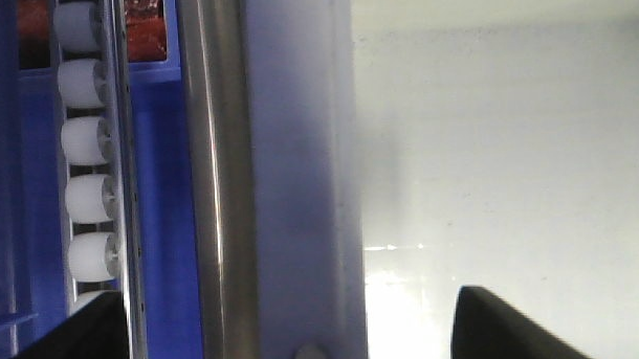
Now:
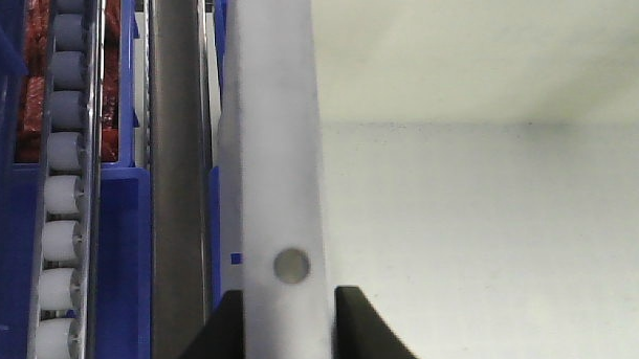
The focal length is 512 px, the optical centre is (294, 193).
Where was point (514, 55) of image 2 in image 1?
out of view
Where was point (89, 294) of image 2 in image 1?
[131, 257]
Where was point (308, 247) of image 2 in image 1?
moved
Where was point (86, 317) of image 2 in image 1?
[128, 288]
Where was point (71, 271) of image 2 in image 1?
[105, 237]
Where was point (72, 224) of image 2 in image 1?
[100, 180]
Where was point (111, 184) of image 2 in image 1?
[162, 87]
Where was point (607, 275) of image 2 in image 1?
out of view
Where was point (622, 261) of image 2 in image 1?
out of view
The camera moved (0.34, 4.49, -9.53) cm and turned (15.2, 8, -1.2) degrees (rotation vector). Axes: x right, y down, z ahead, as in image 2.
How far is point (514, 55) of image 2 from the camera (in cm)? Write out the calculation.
In image 1: out of view, so can't triangulate
Depth by eye ≈ 27.6 cm
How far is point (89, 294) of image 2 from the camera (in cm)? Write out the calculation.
In image 1: (131, 257)
Lens distortion: small
Corrected for the turn = (131, 257) rotated by (-15.2, -8, 1.2) degrees = (29, 407)
Parallax in y = 407 - 294 = 113 px
Pixels from centre = 407 - 193 = 214 px
Depth = (focal length × move down - pixels from centre × move ahead) / parallax = (512 × 4.49 - 214 × (-9.53)) / 113 = (2298.88 - (-2039.42)) / 113 = 4338.3 / 113 = 38.4 cm
